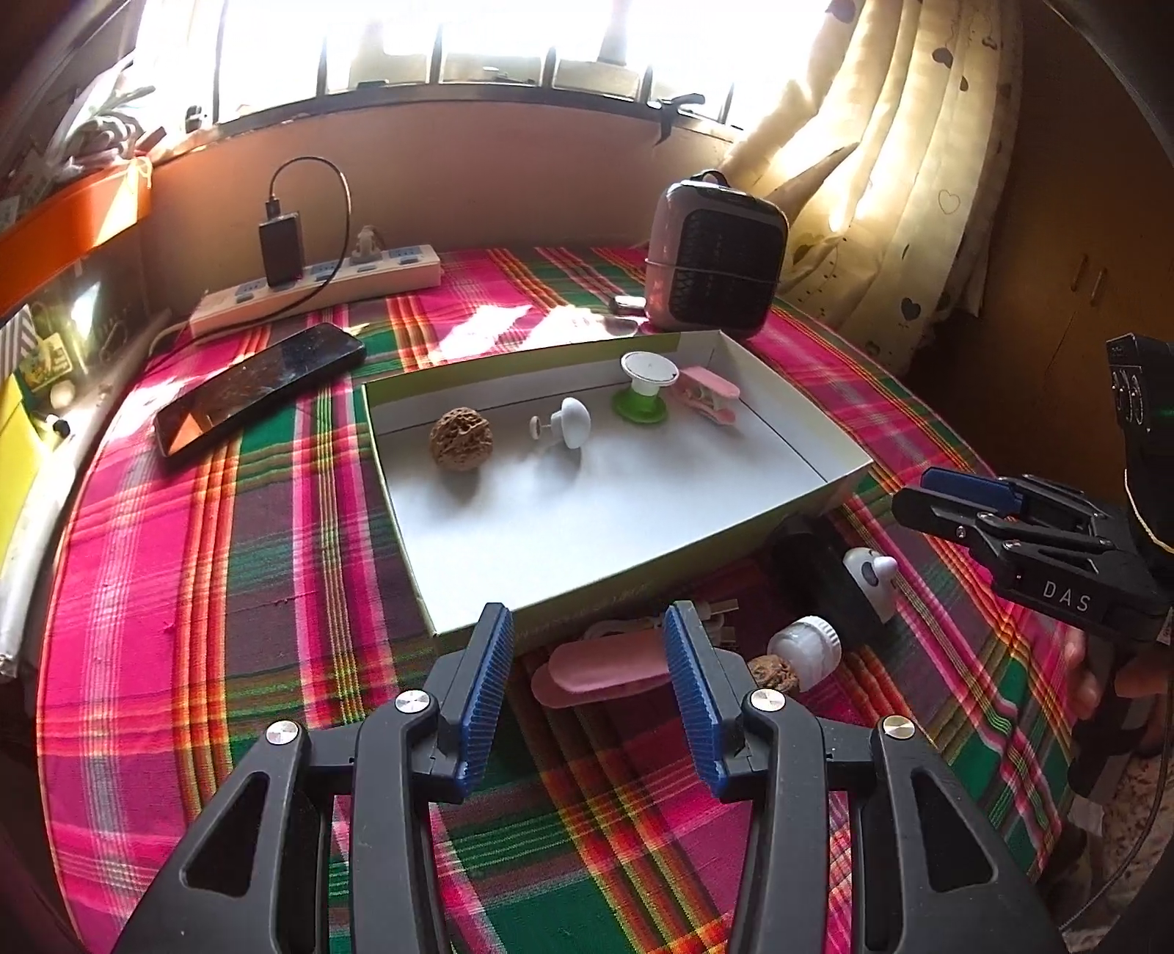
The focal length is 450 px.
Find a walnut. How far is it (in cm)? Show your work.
Location: (462, 439)
Endpoints: (461, 407), (461, 470)
Span in pixels = 470 - 407 = 63 px
Real span: about 3.0 cm
Distance = focal length * real span / span in pixels = 450 * 3.0 / 63 = 21.4 cm
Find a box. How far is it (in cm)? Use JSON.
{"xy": [569, 538], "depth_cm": 19.9}
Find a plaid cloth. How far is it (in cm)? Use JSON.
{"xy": [234, 594], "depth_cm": 15.1}
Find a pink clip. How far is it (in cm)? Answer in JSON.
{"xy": [706, 392], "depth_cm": 26.8}
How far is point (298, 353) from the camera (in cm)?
26.0
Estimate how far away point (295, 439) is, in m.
0.218
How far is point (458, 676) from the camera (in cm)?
8.5
